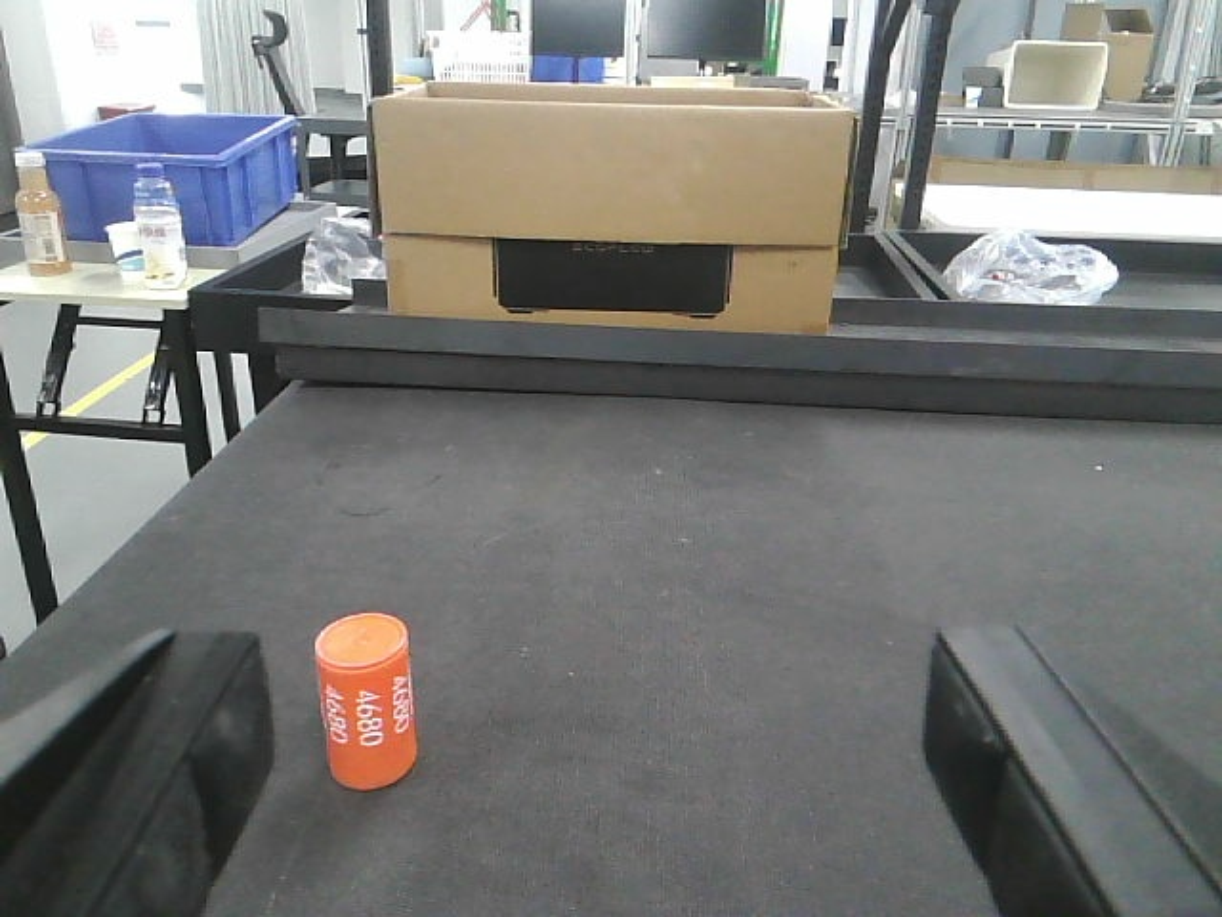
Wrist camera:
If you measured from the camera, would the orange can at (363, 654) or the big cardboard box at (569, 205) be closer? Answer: the orange can
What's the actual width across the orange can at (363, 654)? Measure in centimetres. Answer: approximately 4.5 centimetres
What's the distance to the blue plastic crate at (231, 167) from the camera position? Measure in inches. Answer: approximately 63.6 inches
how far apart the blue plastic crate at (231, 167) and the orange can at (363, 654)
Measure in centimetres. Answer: approximately 136.2 centimetres
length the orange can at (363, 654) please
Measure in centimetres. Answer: approximately 8.9 centimetres
